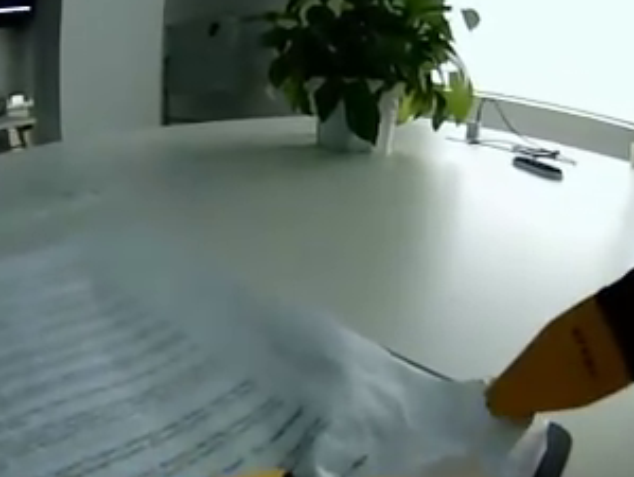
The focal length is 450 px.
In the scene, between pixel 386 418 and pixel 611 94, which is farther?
pixel 611 94

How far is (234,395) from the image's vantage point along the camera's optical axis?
0.493 ft

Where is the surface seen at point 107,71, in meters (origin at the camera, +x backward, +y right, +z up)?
(-2.408, -1.289, 1.054)

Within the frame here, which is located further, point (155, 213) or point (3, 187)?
point (3, 187)

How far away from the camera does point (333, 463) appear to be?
0.397 ft

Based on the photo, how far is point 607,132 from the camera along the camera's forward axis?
1.720m

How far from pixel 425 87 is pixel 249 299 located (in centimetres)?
61.8

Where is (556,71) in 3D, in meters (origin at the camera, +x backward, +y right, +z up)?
(-1.864, 1.163, 0.849)

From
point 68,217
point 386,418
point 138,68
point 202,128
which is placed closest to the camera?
point 386,418

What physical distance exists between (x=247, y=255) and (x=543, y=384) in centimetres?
22.4

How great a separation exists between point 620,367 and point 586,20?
2.307 meters

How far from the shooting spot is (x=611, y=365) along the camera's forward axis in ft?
0.295

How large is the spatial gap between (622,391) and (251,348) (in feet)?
0.573

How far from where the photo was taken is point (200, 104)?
332.7cm

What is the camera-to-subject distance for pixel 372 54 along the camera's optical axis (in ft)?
1.951

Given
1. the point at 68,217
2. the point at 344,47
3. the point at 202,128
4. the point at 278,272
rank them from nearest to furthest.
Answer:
the point at 278,272 < the point at 68,217 < the point at 344,47 < the point at 202,128

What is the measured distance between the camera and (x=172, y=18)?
11.460ft

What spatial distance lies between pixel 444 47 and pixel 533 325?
23.57 inches

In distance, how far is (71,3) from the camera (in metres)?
2.067

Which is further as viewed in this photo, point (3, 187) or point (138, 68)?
point (138, 68)

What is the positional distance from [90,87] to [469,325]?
2.758 m

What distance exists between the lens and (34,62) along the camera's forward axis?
7.849 feet

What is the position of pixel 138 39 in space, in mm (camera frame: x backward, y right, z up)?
(-2503, -1135, 1294)
